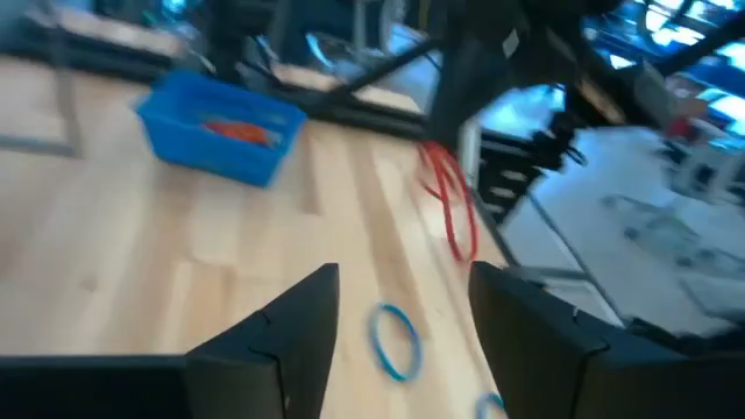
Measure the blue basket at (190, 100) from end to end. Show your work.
True size ≈ 15.2 cm
Edges: (140, 104), (287, 151)
Size in pixels = √((287 - 140)² + (151 - 104)²) = 154 px
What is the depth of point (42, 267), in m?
0.278
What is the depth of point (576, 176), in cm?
320.9
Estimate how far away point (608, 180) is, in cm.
333.8
